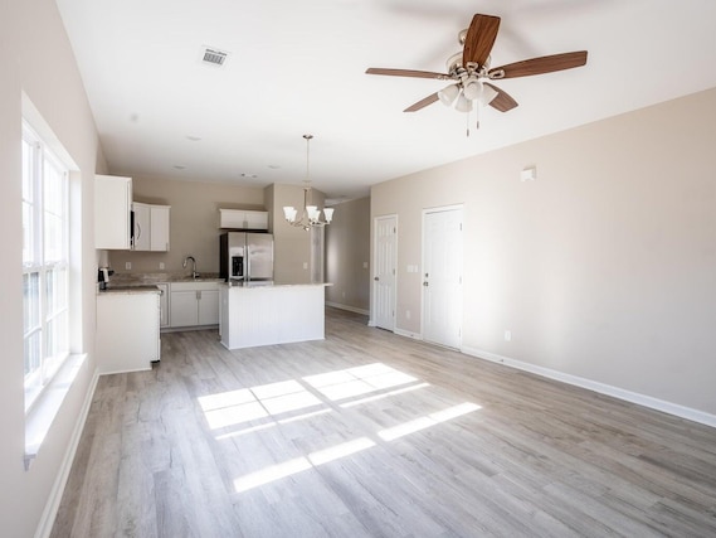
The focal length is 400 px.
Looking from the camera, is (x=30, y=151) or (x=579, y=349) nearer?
(x=30, y=151)

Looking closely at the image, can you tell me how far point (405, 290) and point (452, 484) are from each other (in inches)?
179

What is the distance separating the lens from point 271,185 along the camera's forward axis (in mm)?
7778

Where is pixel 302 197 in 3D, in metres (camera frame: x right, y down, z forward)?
(-1.09, -1.43, 7.92)

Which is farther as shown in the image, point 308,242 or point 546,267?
point 308,242

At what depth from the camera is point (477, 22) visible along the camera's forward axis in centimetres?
203

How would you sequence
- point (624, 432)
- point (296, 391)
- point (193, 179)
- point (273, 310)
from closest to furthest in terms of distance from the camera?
point (624, 432), point (296, 391), point (273, 310), point (193, 179)

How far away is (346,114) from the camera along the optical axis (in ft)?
12.8

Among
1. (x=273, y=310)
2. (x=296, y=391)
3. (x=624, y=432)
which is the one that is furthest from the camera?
(x=273, y=310)

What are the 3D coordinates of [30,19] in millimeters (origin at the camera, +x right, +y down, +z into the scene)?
(-1476, -1126, 1815)

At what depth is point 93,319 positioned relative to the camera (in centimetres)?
410

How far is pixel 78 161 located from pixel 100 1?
129 cm

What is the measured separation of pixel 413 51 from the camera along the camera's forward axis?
277 cm

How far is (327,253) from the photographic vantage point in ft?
36.1

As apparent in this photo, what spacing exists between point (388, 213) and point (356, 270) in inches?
105

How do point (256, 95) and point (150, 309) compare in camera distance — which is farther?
point (150, 309)

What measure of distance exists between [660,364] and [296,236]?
6062mm

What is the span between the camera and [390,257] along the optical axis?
720 centimetres

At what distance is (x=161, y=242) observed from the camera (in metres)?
6.99

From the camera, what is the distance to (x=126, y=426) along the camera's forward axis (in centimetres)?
313

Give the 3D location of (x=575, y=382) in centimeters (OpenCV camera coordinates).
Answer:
(232, 120, 420)

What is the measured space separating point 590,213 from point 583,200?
0.16m

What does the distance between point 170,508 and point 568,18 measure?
11.7 ft
